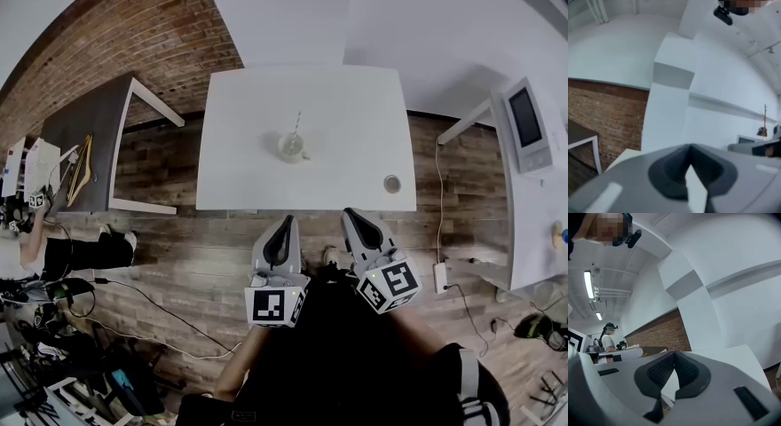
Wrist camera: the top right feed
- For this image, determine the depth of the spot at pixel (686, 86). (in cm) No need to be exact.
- Roughly 77 cm from the viewpoint.
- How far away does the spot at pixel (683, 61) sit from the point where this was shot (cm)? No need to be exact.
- Looks like 66 cm.
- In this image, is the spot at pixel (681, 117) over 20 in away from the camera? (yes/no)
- Yes.
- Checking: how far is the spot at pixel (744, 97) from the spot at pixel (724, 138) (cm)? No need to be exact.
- About 86 cm.
